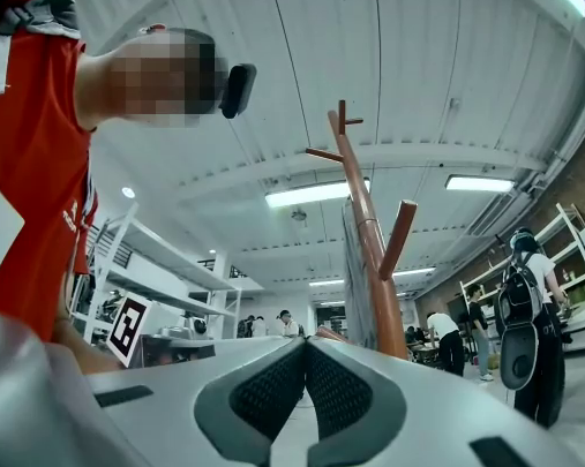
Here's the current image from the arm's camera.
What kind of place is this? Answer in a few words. An indoor workshop-like room with shelves
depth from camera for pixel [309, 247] 3.47 m
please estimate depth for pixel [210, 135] 1.73 m
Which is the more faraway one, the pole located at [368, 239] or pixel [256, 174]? pixel [256, 174]
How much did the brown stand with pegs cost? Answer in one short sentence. The photo doesn't show a price, so I can't tell.
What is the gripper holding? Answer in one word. Nothing
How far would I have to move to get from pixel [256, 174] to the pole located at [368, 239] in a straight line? 1.95 m
